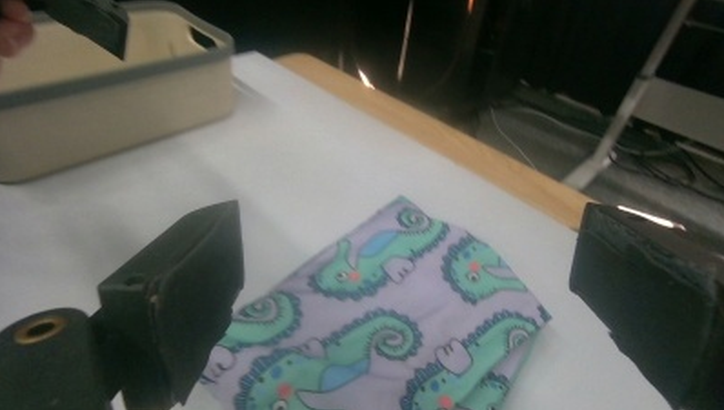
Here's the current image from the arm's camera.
**Question:** Estimate the camera's range to the surface at [251, 245]. (in inches) No need to be exact.
**Answer:** 13

**Question:** If I'm looking through this camera, how far away is the surface at [624, 10]? (in inches) No need to be exact.
**Answer:** 63

**Question:** In this picture, how far from the camera is the surface at [643, 359]? (in inches) No need to be exact.
**Answer:** 3

**Question:** Work out how far the surface at [235, 372] is from the camera's viewpoint. (in inches) No need to be exact.
**Answer:** 8

**Question:** Give the depth of the surface at [422, 30] relative to the camera. (in inches) No need to be exact.
**Answer:** 58

**Question:** how far away is the surface at [251, 245] from the surface at [422, 30]
(in inches) No need to be exact.
**Answer:** 54

